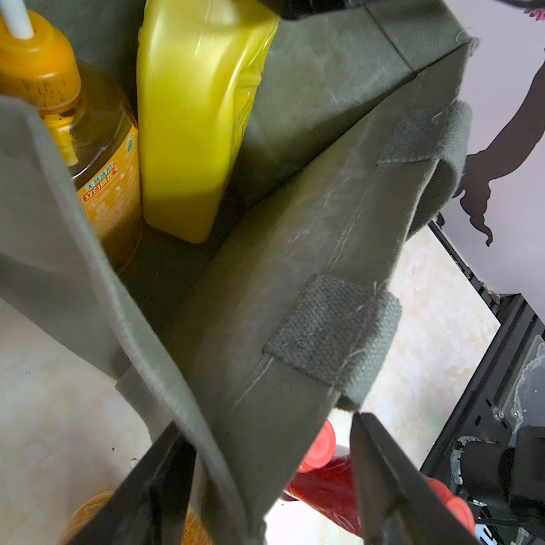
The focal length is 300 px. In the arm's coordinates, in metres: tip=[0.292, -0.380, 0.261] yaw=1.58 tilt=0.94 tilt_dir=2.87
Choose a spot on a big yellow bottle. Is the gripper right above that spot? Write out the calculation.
Big yellow bottle: at (194, 119)
Where the gripper would land: (271, 433)
Gap right in the picture ≈ -0.033 m
Gap up in the picture ≈ 0.164 m
Picture right, in the arm's axes = (cos(yaw), sin(yaw)) = (cos(1.58), sin(1.58)) = (-0.009, 1.000)
Picture up, in the arm's axes = (-sin(yaw), cos(yaw)) = (-1.000, -0.009)
Move = gap right × picture right + gap up × picture up = -0.033 × (-0.009, 1.000) + 0.164 × (-1.000, -0.009) = (-0.164, -0.034) m
Goal = tip + move = (0.292, -0.380) + (-0.164, -0.034) = (0.128, -0.414) m
Length of the move = √((-0.164)² + (-0.034)²) = 0.167 m
Lined up (within 0.02 m)? 0.167 ≥ 0.02, so no
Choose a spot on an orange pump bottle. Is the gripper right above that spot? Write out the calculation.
Orange pump bottle: at (96, 141)
Where the gripper would land: (271, 433)
Gap right in the picture ≈ -0.084 m
Gap up in the picture ≈ 0.133 m
Picture right, in the arm's axes = (cos(yaw), sin(yaw)) = (cos(1.58), sin(1.58)) = (-0.009, 1.000)
Picture up, in the arm's axes = (-sin(yaw), cos(yaw)) = (-1.000, -0.009)
Move = gap right × picture right + gap up × picture up = -0.084 × (-0.009, 1.000) + 0.133 × (-1.000, -0.009) = (-0.132, -0.085) m
Goal = tip + move = (0.292, -0.380) + (-0.132, -0.085) = (0.160, -0.465) m
Length of the move = √((-0.132)² + (-0.085)²) = 0.157 m
Lined up (within 0.02 m)? 0.157 ≥ 0.02, so no
